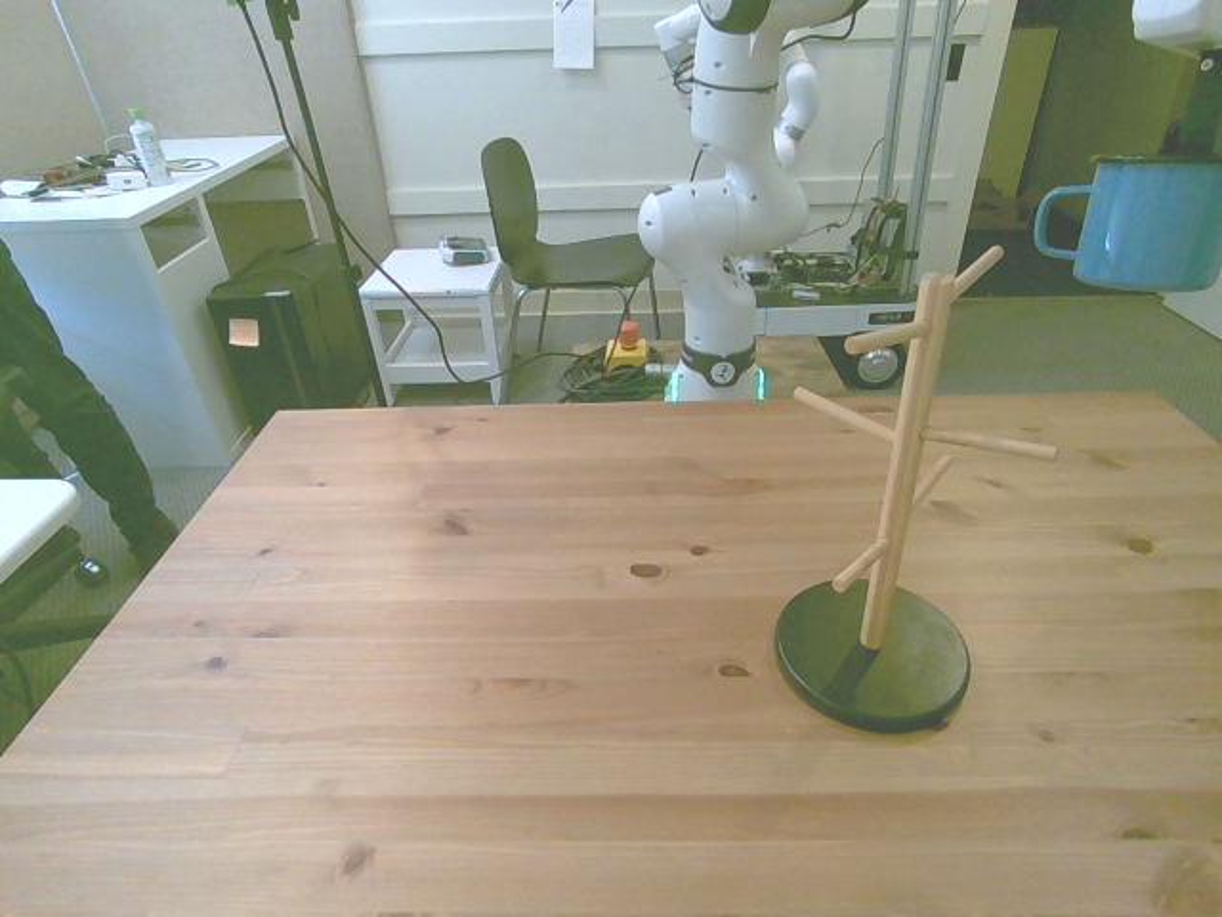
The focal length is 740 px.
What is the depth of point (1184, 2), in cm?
40.8
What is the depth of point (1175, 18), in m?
0.41
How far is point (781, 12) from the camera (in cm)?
80.0
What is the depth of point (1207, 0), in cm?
40.4
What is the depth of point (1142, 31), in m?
0.43
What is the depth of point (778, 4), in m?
0.79
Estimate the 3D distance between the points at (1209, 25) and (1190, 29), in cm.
1.0
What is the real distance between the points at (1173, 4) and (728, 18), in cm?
47.8
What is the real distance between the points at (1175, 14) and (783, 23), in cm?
49.0
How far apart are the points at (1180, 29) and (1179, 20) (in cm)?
0.6
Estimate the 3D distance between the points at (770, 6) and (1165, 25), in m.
0.46
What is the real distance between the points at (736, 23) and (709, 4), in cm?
3.6
